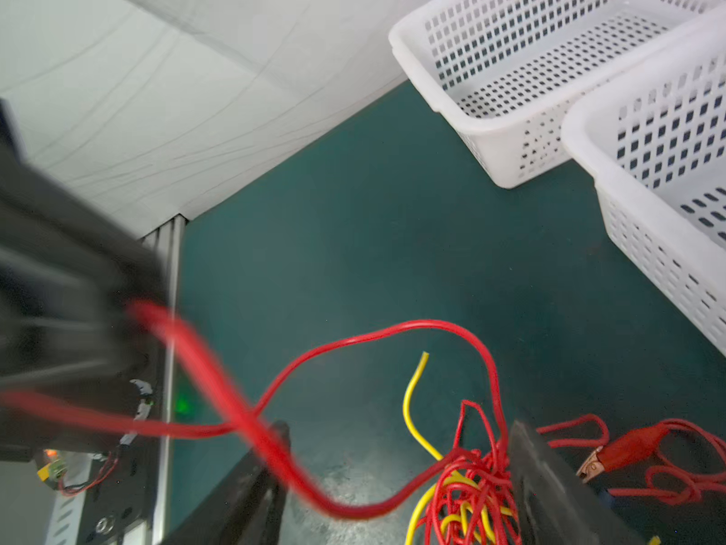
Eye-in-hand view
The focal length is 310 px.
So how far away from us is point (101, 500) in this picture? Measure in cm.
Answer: I'd estimate 31.5 cm.
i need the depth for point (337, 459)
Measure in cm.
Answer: Point (337, 459) sits about 24.8 cm away.
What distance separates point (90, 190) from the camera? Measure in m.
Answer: It's 0.503 m away.
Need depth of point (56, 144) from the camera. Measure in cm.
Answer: The camera is 45.3 cm from point (56, 144).
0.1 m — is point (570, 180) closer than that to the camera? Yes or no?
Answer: No.
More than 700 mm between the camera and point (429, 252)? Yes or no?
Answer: No.
